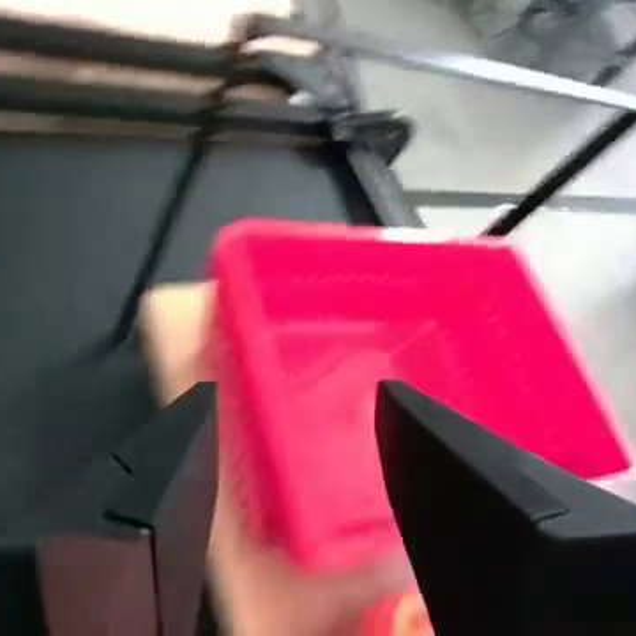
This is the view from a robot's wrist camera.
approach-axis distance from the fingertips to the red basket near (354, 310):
18.7 cm
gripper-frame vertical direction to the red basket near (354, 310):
Down
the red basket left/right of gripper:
Right
